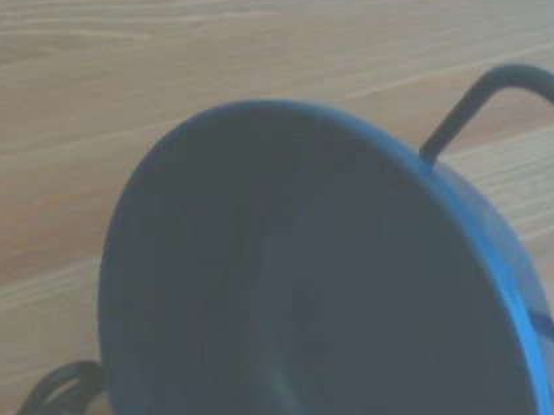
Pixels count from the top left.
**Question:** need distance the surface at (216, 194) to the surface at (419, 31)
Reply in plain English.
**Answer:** That's roughly 15.7cm.

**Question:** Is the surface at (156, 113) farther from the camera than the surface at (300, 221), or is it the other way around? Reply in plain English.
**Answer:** I'd go with the surface at (156, 113).

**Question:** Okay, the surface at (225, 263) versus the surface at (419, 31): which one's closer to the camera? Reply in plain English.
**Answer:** Closer: the surface at (225, 263)

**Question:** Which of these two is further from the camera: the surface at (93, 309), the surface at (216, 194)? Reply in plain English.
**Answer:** The surface at (93, 309) lies farther out.

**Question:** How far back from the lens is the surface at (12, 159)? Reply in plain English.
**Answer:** Roughly 29.9cm.

